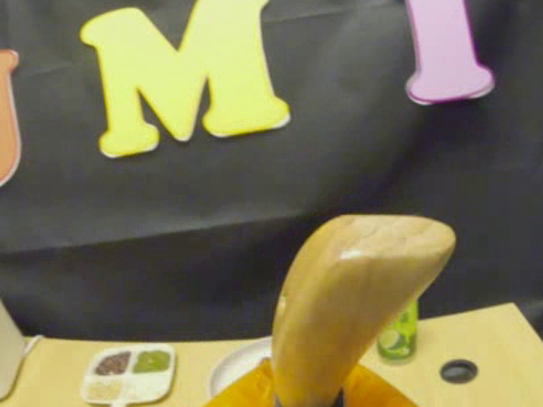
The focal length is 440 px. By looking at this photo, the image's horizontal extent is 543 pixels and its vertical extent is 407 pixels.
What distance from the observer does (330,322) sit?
9.1 centimetres

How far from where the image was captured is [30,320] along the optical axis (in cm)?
85.6

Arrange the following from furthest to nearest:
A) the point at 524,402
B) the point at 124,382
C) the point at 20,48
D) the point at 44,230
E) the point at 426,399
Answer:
the point at 44,230 → the point at 20,48 → the point at 124,382 → the point at 426,399 → the point at 524,402

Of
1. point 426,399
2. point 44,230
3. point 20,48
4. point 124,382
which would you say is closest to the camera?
point 426,399

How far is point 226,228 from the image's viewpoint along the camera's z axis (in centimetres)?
79.2

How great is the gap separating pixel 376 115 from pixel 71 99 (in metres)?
0.577

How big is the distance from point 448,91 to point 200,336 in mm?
749

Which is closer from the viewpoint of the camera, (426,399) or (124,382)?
(426,399)

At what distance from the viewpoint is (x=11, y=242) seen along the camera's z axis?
80.2cm

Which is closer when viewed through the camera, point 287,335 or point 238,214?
point 287,335

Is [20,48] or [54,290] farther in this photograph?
[54,290]

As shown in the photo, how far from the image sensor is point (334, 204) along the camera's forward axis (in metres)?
0.769

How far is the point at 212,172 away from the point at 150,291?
31.2 centimetres

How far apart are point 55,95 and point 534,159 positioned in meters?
0.938

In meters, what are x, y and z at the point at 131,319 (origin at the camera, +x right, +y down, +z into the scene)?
(-0.306, 0.285, 0.861)

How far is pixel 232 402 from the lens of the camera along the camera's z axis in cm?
11.1

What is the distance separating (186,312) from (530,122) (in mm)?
811

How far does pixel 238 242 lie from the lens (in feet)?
2.627

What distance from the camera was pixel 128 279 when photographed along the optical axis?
831 mm

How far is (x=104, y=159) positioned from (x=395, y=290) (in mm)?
781

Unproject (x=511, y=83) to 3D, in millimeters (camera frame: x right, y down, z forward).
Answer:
(442, -252, 671)

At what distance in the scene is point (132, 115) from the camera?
0.755 metres

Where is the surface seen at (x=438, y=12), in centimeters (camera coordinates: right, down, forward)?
(29.5, -38.8, 65.2)
